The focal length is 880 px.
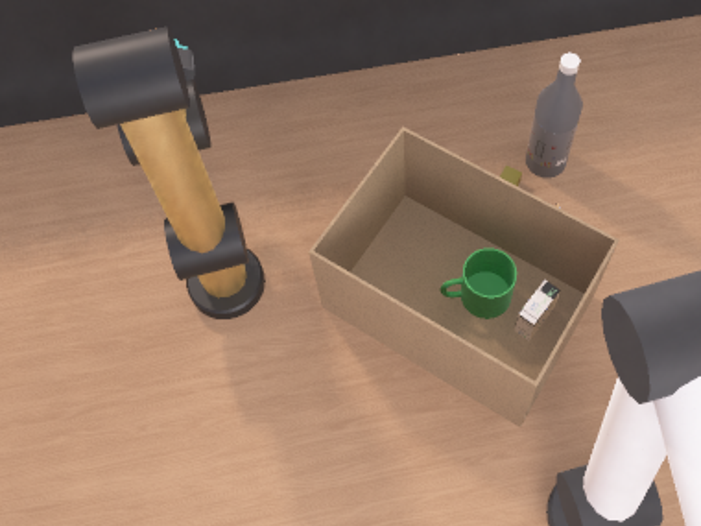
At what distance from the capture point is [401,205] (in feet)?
5.16

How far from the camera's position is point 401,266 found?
1524 mm

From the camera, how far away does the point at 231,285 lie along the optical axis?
1.46 m

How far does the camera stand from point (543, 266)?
148.8cm

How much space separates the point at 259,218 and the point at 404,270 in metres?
0.28

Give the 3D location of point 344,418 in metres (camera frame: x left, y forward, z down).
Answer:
(0.008, 1.427, 0.243)

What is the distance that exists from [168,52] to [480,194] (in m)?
0.61

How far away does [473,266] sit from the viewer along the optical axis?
4.820ft

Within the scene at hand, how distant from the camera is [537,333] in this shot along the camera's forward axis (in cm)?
145.7

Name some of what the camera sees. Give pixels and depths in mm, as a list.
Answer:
- mug (486, 279): 1499 mm
- bottle (556, 122): 1416 mm
- box (537, 310): 1391 mm

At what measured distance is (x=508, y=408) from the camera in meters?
1.36

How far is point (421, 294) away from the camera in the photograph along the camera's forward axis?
4.923ft

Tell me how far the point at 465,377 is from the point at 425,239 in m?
0.29

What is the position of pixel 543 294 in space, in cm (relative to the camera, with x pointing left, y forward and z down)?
(-31.0, 140.2, 5.0)
